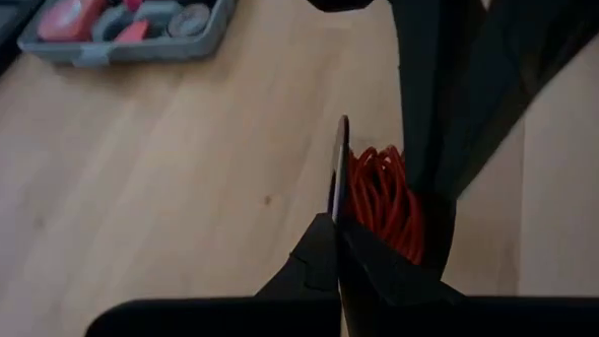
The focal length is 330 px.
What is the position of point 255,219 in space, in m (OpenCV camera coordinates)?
(-0.028, 0.032, 0.207)

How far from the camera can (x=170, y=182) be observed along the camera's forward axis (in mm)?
235

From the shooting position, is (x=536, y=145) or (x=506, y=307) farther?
(x=536, y=145)

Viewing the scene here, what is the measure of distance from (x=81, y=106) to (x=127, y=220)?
5.35 inches

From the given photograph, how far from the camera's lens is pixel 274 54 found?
273 millimetres

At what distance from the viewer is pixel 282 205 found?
0.679 ft

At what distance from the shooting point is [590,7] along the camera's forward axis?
0.081 m

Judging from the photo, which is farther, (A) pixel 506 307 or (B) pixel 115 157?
(B) pixel 115 157

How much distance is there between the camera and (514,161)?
0.613ft

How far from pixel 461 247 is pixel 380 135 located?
0.084 meters

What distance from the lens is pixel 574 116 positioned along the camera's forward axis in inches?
7.53

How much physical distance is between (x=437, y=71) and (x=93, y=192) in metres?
0.250

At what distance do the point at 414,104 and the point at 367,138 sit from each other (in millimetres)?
126

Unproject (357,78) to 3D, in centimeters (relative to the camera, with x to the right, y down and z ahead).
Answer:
(4.3, -6.6, 24.2)

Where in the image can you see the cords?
(386, 196)

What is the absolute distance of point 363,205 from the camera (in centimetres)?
11.9

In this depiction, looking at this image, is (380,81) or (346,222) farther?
(380,81)

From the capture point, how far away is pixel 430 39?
0.285 feet
